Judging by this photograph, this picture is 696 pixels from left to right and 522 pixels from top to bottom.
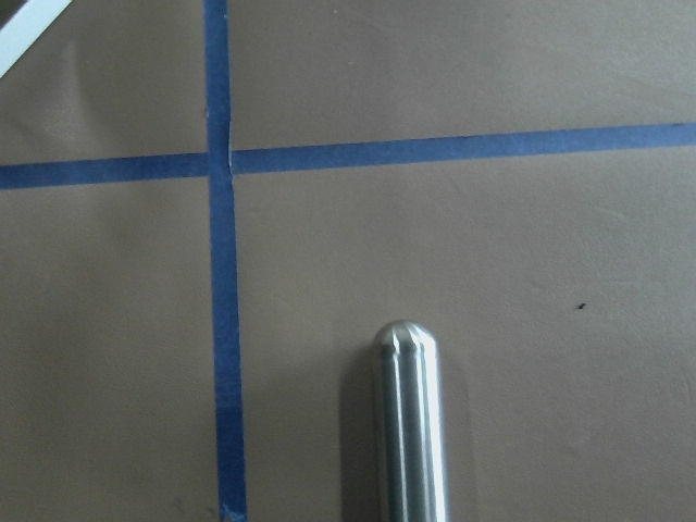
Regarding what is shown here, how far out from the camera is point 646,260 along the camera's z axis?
0.20 metres

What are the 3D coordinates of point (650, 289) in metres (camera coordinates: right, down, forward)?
(0.117, 0.010, 0.196)

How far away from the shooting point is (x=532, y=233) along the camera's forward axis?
198 mm

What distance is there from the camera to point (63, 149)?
198 millimetres

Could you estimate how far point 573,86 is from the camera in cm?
20.8

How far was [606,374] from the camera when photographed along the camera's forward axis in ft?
0.62

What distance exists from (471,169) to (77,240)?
155 mm

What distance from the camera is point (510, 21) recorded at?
211 mm

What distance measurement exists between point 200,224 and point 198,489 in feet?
0.32

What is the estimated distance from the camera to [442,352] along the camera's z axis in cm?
18.9

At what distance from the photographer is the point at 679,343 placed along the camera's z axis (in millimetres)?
193

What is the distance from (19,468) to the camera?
179mm

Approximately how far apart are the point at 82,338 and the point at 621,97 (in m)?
0.23

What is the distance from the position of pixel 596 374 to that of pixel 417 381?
70mm

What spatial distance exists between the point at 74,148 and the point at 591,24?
217 mm

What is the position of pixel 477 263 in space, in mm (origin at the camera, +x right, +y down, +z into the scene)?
(50, 0, 195)

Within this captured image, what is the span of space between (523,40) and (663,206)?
8.8 cm

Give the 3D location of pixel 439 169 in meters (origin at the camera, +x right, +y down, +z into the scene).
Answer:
(0.036, -0.038, 0.201)
